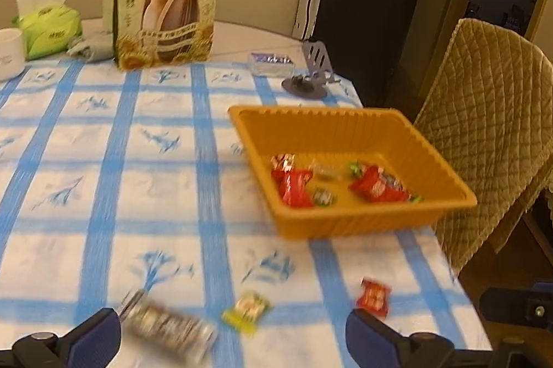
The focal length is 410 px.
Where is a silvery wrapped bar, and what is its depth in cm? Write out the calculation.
Location: (168, 330)
Endpoints: (123, 304), (209, 350)
Apparent size = √((209 − 123)² + (350 − 304)²) = 98 px
Real size ≈ 8.5 cm
Distance = focal length × real size / apparent size = 410 × 8.5 / 98 = 35.6 cm
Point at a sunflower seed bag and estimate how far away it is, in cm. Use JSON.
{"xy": [165, 7], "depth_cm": 67.4}
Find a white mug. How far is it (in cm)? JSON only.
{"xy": [1, 52], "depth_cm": 63.2}
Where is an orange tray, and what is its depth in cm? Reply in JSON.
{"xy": [436, 166], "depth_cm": 51.3}
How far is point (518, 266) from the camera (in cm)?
156.6
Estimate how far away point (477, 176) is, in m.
0.86
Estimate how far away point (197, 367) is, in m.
0.33
